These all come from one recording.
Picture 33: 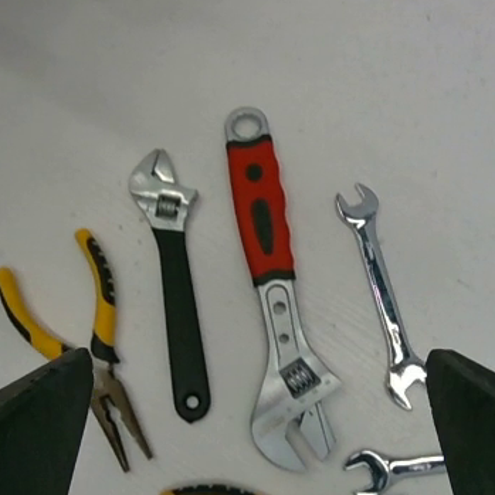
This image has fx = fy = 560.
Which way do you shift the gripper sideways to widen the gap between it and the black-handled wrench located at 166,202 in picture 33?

right

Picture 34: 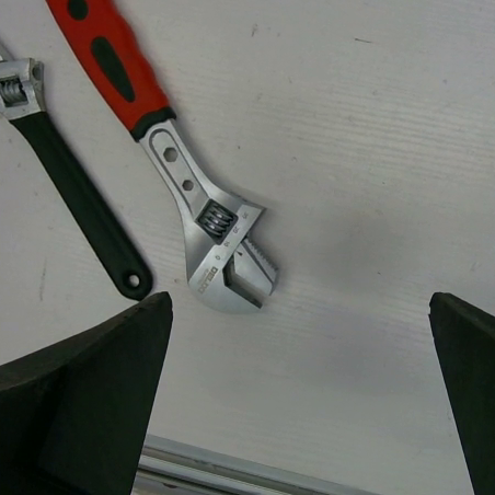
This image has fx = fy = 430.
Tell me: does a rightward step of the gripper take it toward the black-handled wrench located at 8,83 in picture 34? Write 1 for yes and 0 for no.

0

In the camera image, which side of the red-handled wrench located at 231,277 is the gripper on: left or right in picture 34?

right

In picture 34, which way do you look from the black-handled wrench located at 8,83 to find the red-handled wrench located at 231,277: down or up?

down

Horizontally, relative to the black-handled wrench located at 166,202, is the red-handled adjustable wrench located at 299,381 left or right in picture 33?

right

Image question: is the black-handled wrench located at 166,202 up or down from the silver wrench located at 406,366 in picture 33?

up

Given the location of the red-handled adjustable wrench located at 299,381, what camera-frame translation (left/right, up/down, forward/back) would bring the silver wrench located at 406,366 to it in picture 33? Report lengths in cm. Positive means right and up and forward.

(-7.1, -0.7, -1.0)

